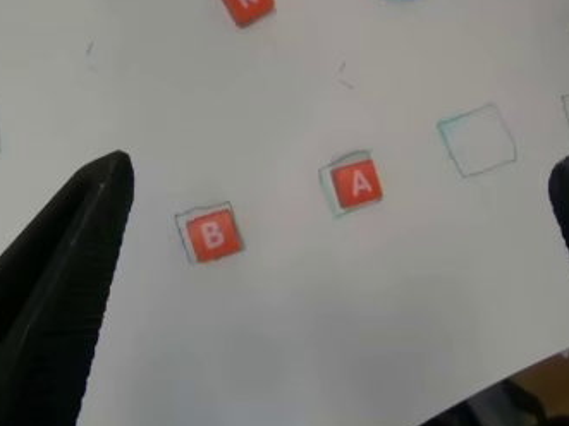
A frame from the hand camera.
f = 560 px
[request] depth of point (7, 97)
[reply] 37 cm
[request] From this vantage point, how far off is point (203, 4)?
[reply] 41 cm
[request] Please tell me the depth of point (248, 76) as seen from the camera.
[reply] 41 cm
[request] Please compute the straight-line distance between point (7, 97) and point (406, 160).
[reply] 29 cm
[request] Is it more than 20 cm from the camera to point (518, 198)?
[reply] yes
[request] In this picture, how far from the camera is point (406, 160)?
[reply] 43 cm
